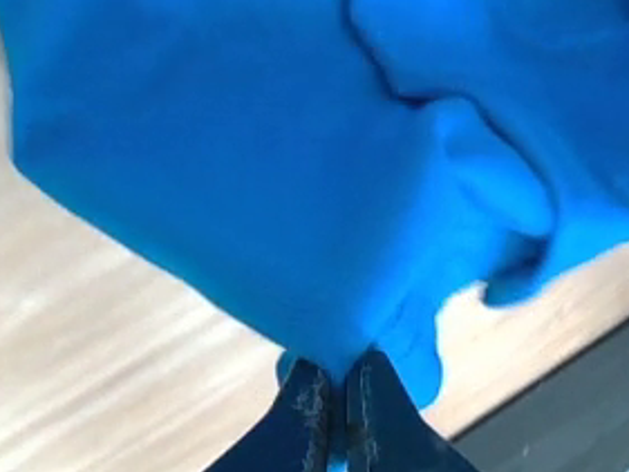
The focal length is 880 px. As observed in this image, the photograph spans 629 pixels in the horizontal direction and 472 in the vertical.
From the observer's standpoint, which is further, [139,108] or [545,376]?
[545,376]

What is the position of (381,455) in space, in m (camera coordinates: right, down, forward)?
(0.007, 0.023, 0.093)

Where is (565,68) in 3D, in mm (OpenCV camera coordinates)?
(73, -49, 251)

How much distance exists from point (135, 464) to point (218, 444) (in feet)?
0.10

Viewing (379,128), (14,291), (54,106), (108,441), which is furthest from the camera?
(108,441)

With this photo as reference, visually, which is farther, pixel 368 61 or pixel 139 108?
pixel 368 61

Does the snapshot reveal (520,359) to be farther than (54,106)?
Yes

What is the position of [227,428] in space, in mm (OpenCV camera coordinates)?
(-30, 67, 305)

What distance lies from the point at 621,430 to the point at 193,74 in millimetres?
309

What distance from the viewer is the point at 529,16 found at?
25.1cm

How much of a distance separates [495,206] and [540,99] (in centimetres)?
6.3

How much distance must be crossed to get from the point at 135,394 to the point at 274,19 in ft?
0.42

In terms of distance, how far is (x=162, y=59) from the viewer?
20.5 centimetres

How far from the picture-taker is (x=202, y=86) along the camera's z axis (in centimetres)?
20.7

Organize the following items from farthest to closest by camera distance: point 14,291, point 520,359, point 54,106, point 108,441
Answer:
point 520,359 > point 108,441 > point 14,291 > point 54,106

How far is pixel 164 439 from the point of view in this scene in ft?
0.97

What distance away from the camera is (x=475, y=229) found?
19.5 centimetres

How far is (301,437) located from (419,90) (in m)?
0.15

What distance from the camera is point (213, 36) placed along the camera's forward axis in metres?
0.21

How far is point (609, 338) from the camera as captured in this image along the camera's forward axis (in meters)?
0.38

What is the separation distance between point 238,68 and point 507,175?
6.9 centimetres

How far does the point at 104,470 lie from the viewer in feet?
0.95

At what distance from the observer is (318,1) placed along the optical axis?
0.22 meters
